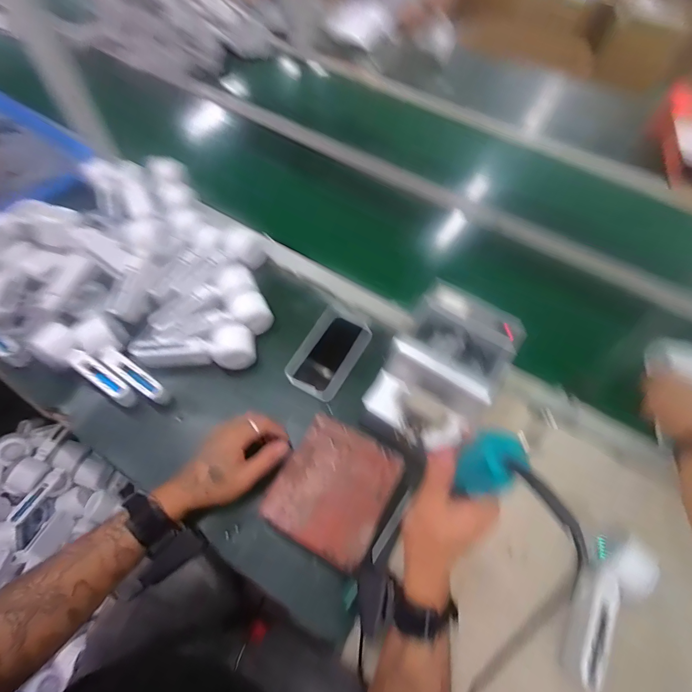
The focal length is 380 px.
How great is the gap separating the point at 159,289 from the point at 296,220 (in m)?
0.85

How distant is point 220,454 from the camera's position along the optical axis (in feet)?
1.48

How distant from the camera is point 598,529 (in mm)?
444

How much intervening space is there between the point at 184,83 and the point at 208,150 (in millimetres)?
175

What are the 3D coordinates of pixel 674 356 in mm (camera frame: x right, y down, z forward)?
(497, 16, 574)

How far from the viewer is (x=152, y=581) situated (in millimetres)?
418

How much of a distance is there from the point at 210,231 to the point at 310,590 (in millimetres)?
543

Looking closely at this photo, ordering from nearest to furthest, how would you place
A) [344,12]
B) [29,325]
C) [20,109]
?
[29,325] < [20,109] < [344,12]

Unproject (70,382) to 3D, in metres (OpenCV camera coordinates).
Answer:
(-0.379, 0.050, 0.521)

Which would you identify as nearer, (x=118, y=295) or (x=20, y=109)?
(x=118, y=295)

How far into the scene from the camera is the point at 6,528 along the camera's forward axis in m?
0.68

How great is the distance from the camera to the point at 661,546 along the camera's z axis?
46.0cm

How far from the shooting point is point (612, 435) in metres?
0.53

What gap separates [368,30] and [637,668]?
1.50m

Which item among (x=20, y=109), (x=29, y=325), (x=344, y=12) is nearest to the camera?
(x=29, y=325)

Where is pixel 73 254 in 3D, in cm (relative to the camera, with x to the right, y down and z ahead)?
(-41.5, -14.0, 57.7)

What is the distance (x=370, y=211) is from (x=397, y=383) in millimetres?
1103

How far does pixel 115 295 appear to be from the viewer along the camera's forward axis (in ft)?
1.79

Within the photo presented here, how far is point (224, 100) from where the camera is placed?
3.517 feet

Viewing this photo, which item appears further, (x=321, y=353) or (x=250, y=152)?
(x=250, y=152)

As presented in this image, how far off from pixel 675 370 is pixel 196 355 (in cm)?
69.4

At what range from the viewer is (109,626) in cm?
49.7

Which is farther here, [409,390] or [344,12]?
[344,12]
